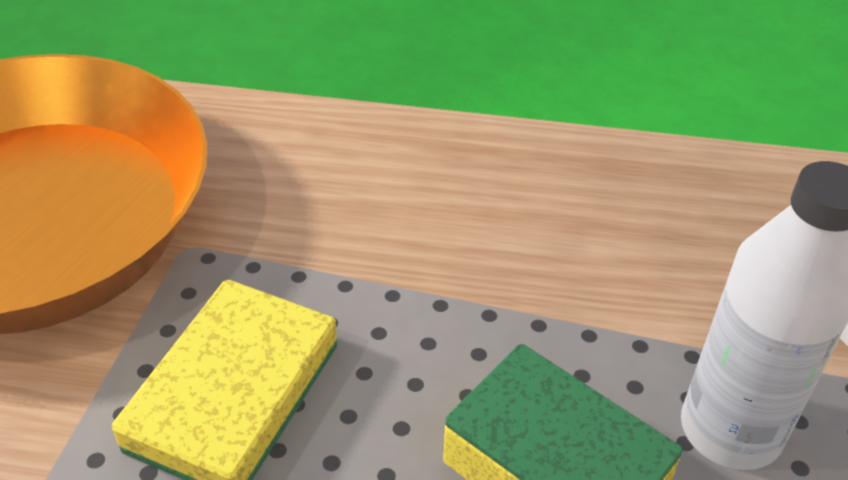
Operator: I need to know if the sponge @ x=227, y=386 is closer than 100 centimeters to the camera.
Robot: yes
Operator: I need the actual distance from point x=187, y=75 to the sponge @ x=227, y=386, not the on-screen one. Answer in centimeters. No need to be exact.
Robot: 158 centimeters
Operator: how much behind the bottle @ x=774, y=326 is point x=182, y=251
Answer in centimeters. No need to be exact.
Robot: 18 centimeters
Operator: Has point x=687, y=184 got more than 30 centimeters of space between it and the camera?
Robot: yes
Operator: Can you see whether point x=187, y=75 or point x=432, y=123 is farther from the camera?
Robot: point x=187, y=75
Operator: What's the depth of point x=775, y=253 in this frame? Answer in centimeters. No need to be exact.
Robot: 44 centimeters
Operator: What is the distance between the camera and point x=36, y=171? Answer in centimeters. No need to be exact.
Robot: 68 centimeters
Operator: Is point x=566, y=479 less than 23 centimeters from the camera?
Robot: no
